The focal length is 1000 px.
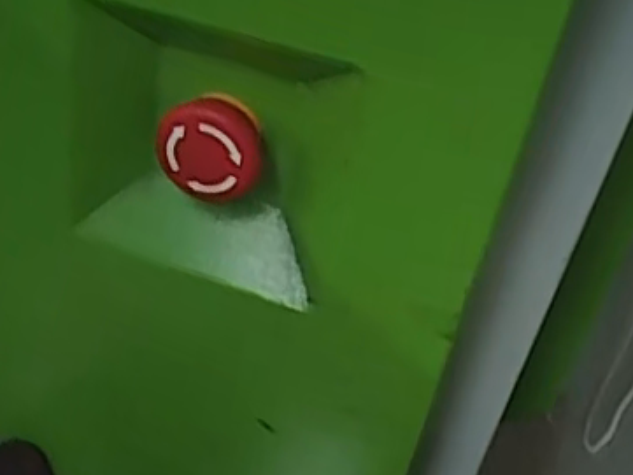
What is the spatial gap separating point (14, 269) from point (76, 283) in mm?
27

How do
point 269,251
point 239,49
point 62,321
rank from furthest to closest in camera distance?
point 62,321 → point 269,251 → point 239,49

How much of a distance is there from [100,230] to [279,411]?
10.3 centimetres

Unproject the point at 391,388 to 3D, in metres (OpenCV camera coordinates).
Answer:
(0.028, 0.057, 0.380)

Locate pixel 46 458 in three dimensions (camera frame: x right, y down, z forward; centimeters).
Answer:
(-13.0, 10.7, 47.1)

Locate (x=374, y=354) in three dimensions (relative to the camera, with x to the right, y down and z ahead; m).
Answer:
(0.021, 0.043, 0.371)

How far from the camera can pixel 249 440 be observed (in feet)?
1.371

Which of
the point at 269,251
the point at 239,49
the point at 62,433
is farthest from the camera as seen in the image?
the point at 62,433

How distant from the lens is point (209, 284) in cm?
37.4

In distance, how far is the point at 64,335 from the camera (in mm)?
414

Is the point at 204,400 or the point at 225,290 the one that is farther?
the point at 204,400

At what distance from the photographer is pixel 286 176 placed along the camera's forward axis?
365 millimetres

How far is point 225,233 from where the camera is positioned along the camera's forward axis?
0.375 metres

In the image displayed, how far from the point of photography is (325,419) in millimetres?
401

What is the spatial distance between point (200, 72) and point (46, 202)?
0.255 ft

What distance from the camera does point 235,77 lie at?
349 mm

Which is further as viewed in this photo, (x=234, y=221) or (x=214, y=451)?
(x=214, y=451)

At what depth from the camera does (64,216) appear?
14.77 inches

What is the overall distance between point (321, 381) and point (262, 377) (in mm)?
25

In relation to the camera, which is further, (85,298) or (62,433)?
(62,433)

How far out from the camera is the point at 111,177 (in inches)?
14.47

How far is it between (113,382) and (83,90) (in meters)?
0.137

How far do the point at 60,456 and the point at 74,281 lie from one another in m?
0.112
